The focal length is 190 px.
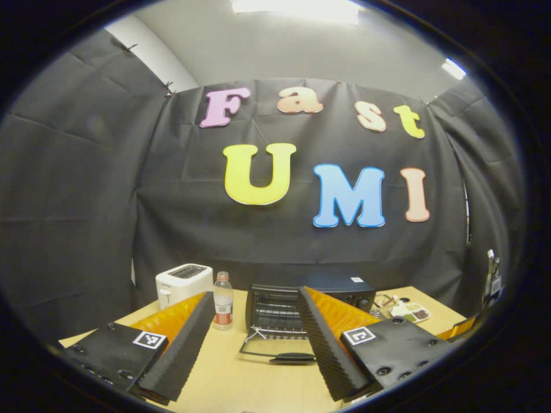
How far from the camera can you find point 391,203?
79.0 centimetres

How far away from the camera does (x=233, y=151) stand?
2.832ft

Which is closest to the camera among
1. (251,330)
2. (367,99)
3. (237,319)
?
(251,330)

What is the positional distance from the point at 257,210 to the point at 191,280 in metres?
0.445

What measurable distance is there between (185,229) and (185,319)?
83.5 cm

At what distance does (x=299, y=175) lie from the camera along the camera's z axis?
84.0 centimetres

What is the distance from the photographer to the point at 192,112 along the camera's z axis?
93.7cm

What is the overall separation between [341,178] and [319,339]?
834mm

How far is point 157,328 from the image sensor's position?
0.213 ft

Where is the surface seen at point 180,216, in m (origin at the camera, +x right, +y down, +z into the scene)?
(-0.473, 0.056, 0.829)

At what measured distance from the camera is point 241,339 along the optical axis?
0.399m

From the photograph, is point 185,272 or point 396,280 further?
point 396,280

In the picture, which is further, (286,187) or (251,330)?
(286,187)

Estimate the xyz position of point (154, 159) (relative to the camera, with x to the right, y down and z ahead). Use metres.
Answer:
(-0.689, -0.319, 0.865)

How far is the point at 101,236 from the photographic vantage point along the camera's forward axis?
1.736 feet

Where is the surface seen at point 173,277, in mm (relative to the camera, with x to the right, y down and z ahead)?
(-317, 259, 472)

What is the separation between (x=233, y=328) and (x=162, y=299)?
257 mm

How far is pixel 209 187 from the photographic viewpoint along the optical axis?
2.761ft

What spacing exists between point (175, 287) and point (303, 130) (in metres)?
0.947

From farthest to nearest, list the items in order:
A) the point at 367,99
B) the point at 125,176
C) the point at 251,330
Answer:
the point at 367,99
the point at 125,176
the point at 251,330

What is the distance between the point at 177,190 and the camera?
0.846 metres

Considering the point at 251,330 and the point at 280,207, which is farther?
the point at 280,207

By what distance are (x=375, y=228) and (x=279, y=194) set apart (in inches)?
19.52
